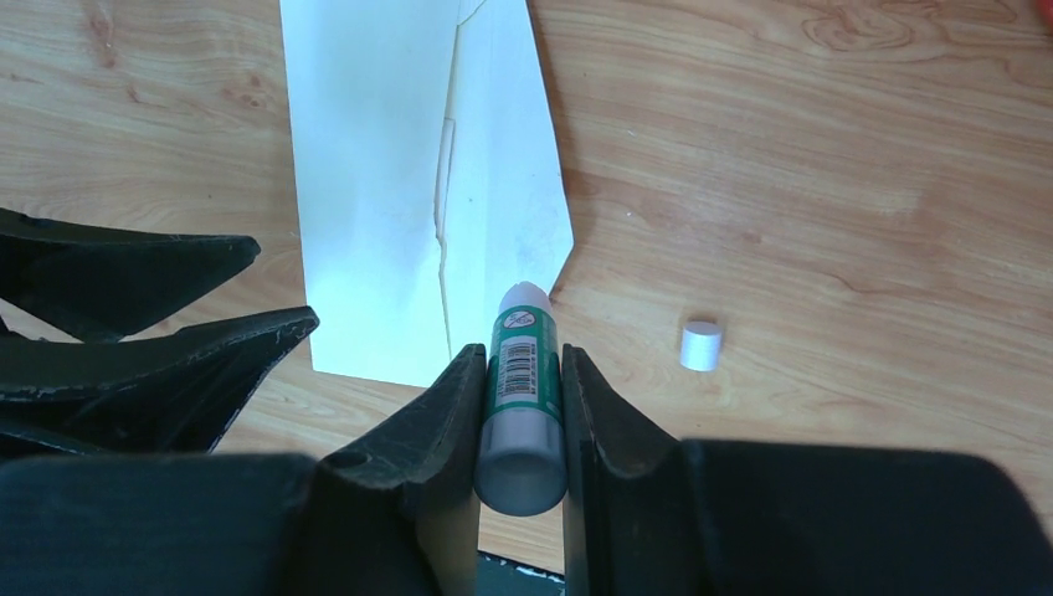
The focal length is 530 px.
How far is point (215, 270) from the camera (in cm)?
23.7
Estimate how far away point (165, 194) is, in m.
0.320
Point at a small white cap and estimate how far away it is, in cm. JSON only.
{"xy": [699, 348], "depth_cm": 27.7}
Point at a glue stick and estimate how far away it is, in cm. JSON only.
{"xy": [520, 468], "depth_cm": 10.6}
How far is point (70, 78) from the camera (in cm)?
30.3
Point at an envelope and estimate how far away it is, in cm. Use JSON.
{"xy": [432, 199], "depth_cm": 29.3}
